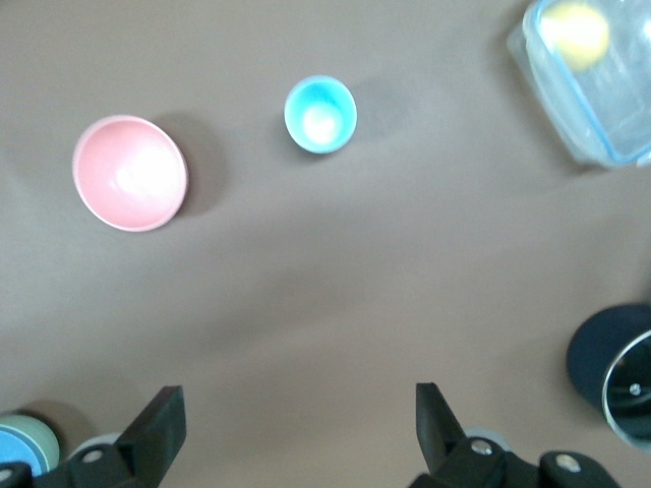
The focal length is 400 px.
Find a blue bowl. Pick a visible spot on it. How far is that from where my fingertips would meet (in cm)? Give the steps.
Where the fingertips would meet: at (302, 388), depth ≈ 16.4 cm
Blue bowl: at (319, 106), depth ≈ 48.5 cm
Ahead = object depth − fingertip depth = 48.5 − 16.4 = 32.1 cm
Right of the fingertips ≈ 0.1 cm
Down from the fingertips ≈ -23.2 cm
Straight-line distance = √(ahead² + right² + down²) = √(32.1² + 0.1² + (-23.2)²) = 39.6 cm
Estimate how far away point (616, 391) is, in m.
0.494
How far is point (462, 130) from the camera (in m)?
0.494
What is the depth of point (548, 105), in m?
0.458
